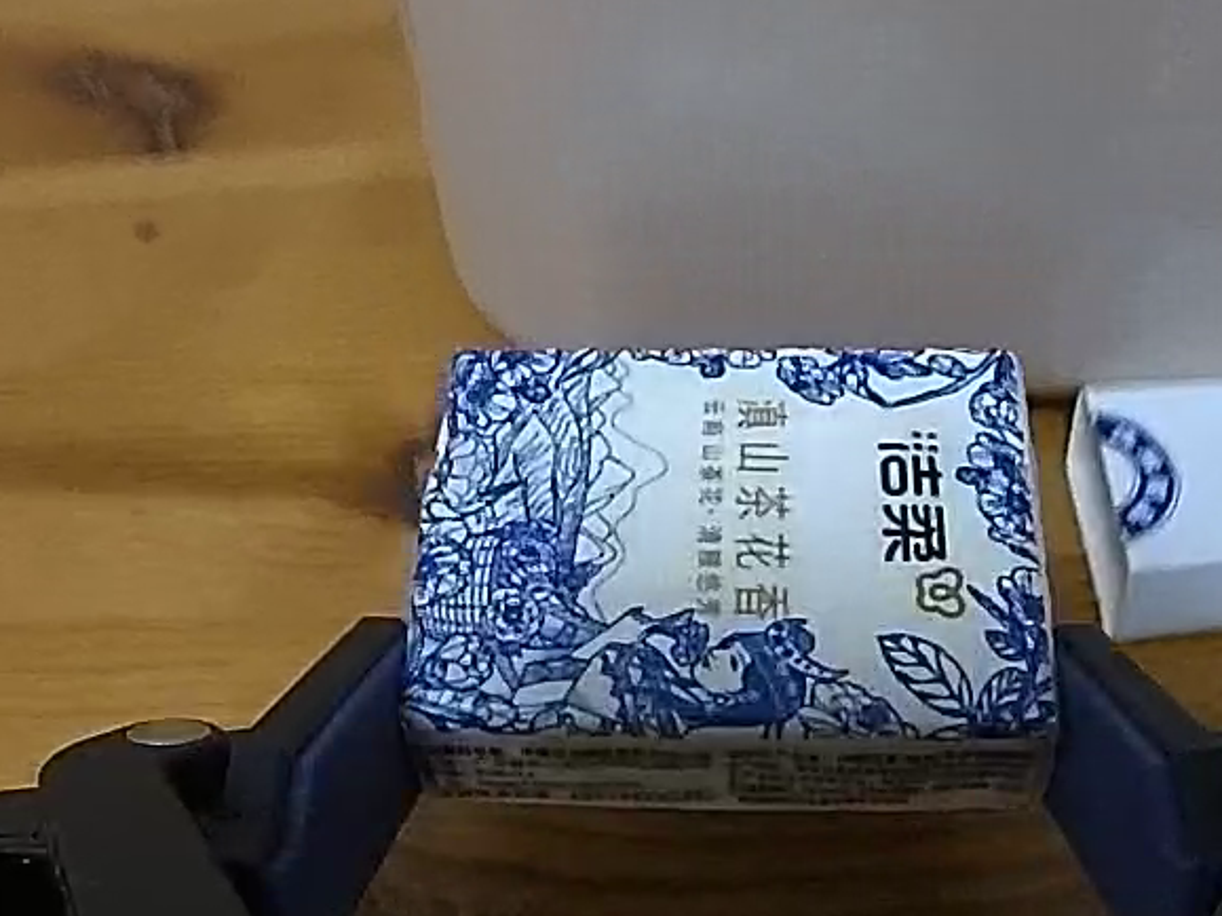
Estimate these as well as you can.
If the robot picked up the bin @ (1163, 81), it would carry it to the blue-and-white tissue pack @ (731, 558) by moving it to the left in the frame.
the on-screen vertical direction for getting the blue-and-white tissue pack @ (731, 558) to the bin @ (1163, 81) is up
